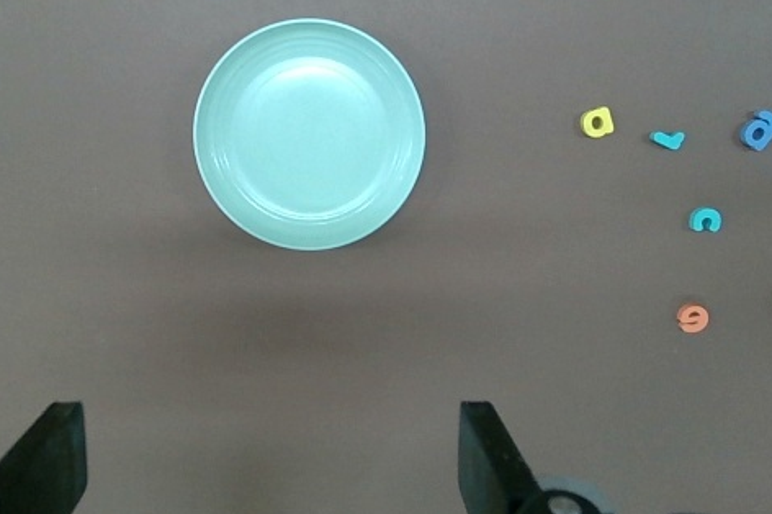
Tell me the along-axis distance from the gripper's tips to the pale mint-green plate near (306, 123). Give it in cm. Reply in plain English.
Looking down the gripper's axis, the fingertips are behind the pale mint-green plate near (306, 123) by 39.8 cm.
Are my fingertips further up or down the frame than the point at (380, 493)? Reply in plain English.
In the frame, the fingertips appear further up.
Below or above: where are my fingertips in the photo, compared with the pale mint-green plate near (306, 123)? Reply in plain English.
The fingertips appear below the pale mint-green plate near (306, 123) in the photo.
